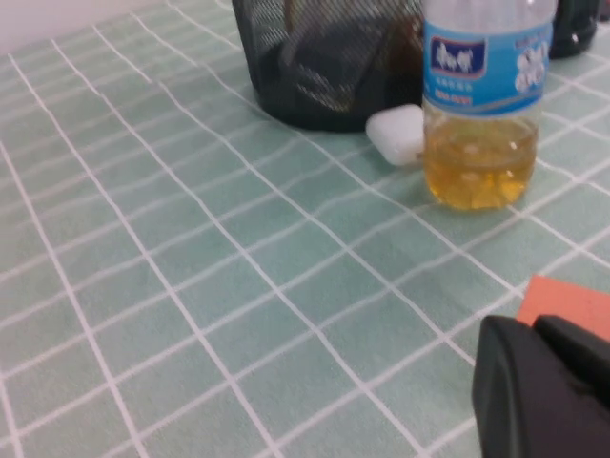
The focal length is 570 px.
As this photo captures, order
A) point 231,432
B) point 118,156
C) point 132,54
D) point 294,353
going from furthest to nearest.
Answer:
point 132,54 → point 118,156 → point 294,353 → point 231,432

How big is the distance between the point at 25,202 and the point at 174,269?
0.149 metres

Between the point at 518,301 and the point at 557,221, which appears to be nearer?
the point at 518,301

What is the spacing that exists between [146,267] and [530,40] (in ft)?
0.776

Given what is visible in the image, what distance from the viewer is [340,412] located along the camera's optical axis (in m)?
0.249

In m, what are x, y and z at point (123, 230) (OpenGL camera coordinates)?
(-0.114, 0.004, -0.370)

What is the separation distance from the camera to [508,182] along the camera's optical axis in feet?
1.050

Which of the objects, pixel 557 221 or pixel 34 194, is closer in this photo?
pixel 557 221

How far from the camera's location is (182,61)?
0.559 metres

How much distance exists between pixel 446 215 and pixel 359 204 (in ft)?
0.173

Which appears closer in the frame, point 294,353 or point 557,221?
point 294,353

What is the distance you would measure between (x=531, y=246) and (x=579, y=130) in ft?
0.394

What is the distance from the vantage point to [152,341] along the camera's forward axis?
0.973 feet

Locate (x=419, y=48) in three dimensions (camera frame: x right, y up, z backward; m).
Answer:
(0.078, 0.125, -0.384)

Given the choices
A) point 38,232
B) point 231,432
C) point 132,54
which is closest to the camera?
point 231,432

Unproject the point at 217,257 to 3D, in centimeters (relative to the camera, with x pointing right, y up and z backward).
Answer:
(-4.9, -1.2, -33.8)

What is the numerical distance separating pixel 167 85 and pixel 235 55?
7.5cm

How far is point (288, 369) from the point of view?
0.886ft

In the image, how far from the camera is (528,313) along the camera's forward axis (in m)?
0.226

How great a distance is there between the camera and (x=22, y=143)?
18.76 inches

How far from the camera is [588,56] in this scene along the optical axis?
0.451m

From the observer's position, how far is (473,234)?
1.050 ft

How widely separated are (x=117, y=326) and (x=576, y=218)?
254mm
